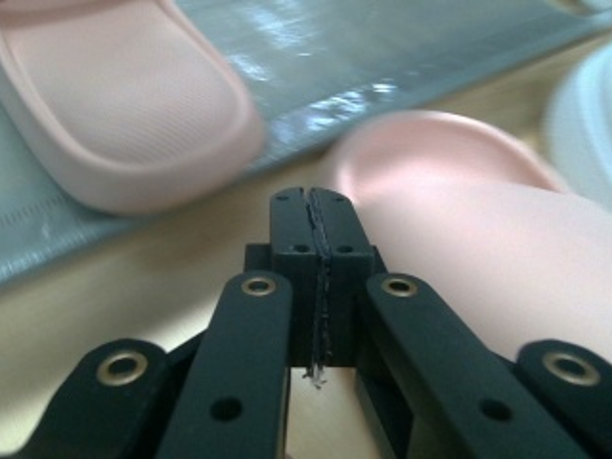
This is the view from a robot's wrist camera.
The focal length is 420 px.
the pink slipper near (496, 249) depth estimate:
0.104 m
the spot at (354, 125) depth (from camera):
0.213 m
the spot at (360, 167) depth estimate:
0.153 m
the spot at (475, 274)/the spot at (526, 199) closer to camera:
the spot at (475, 274)
